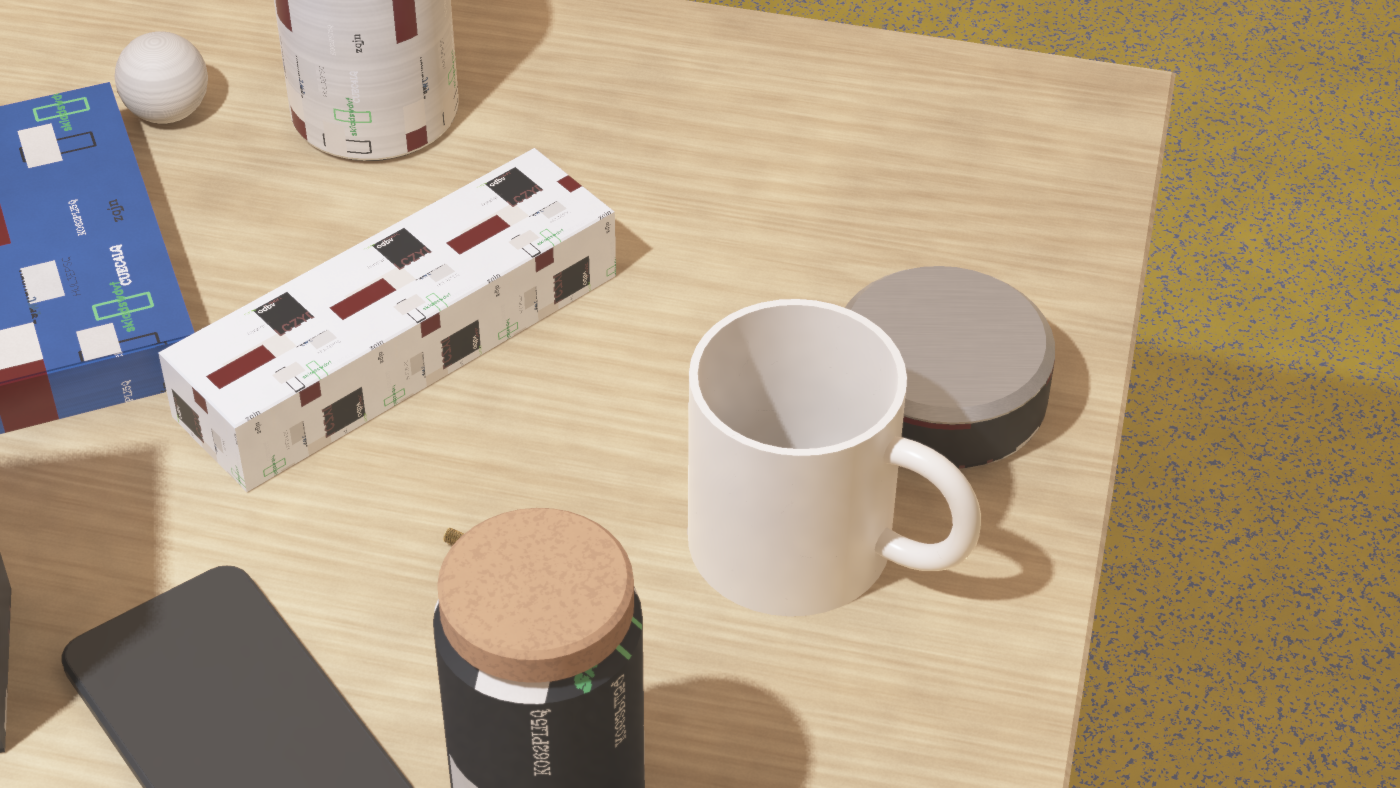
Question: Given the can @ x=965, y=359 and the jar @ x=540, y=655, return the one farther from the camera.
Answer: The can.

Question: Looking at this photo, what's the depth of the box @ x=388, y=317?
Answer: 95 centimeters.

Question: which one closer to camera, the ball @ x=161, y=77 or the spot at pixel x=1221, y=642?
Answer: The ball @ x=161, y=77.

